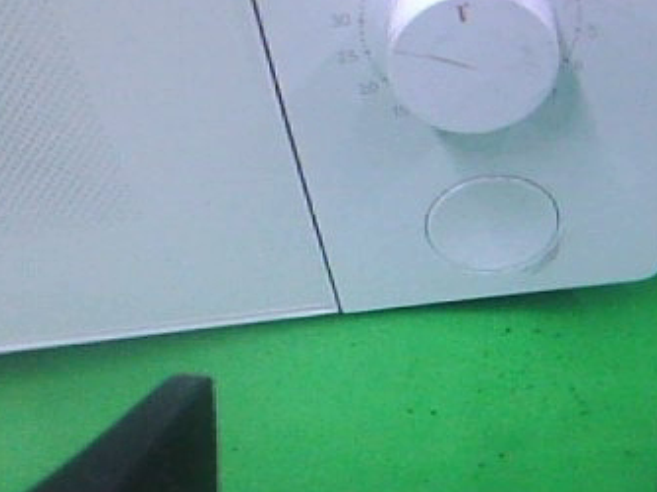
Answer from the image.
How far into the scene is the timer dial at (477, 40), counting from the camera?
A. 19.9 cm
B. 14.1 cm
A
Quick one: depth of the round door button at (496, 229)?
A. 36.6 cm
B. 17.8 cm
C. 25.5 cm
C
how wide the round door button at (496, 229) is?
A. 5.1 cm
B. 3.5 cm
B
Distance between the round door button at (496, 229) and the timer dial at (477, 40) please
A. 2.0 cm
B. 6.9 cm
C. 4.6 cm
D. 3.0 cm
B
